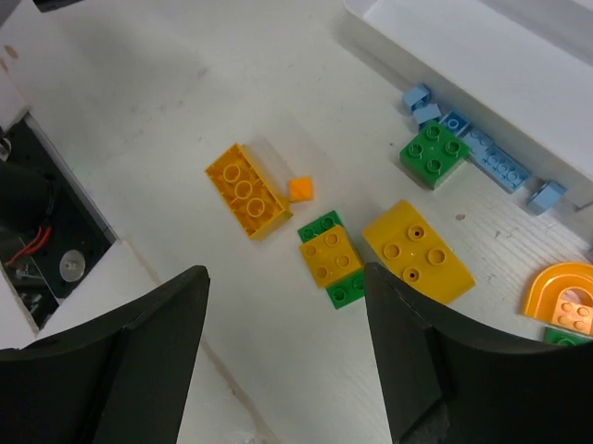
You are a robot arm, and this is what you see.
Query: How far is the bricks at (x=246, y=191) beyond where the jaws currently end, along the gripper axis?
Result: 102 millimeters
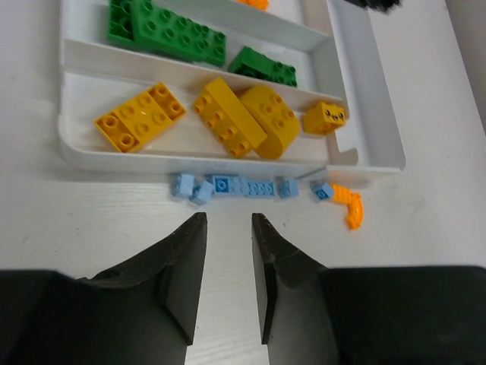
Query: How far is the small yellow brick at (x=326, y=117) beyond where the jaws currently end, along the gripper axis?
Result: 159 millimeters
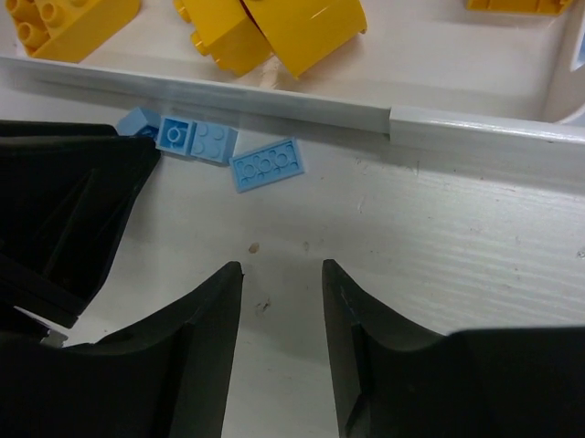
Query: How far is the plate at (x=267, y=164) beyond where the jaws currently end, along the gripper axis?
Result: 41 millimeters
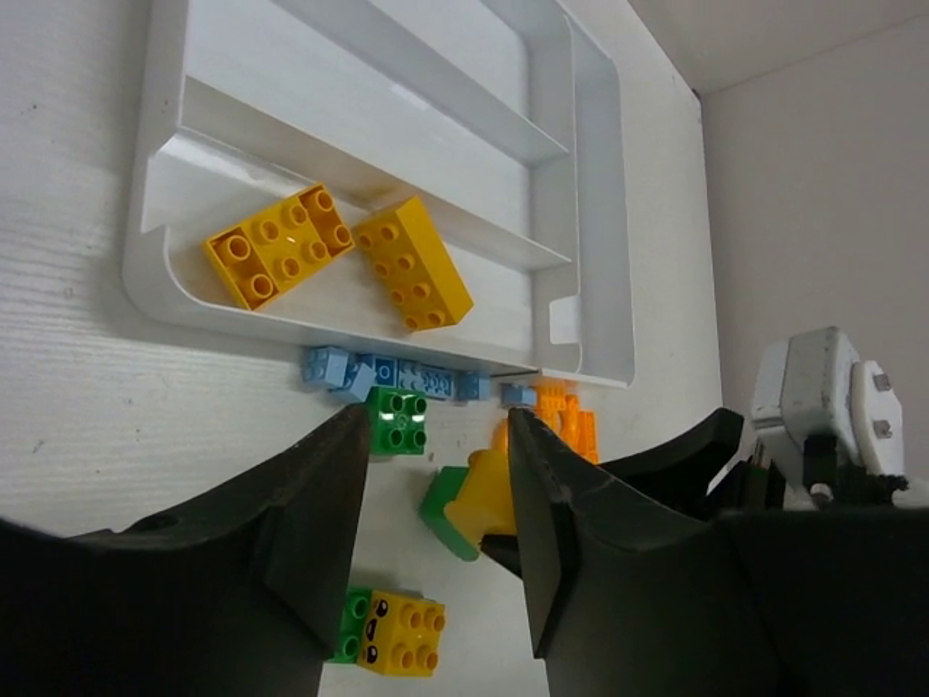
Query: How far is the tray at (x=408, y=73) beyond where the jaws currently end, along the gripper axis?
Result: 232 millimeters
